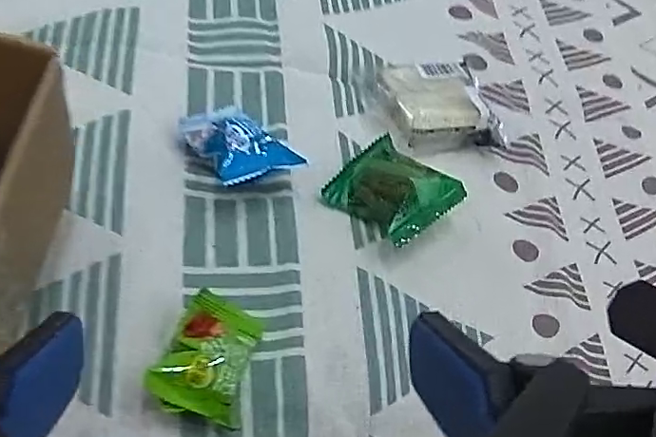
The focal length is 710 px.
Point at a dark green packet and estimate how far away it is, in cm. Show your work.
Pixel: (392, 190)
Opposite edges: (345, 163), (438, 221)
Apparent size = √((438 − 345)² + (221 − 163)²) = 110 px
Physical size ≈ 5.6 cm
Distance from the camera = focal length × physical size / apparent size = 710 × 5.6 / 110 = 36.1 cm
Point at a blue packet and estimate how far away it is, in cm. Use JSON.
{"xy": [237, 145], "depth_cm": 33.4}
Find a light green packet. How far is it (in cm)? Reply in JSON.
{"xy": [206, 359], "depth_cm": 27.9}
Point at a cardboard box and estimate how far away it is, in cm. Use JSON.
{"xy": [30, 131], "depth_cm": 22.3}
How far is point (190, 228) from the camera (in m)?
0.334
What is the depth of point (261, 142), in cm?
33.8
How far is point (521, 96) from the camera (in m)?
0.454
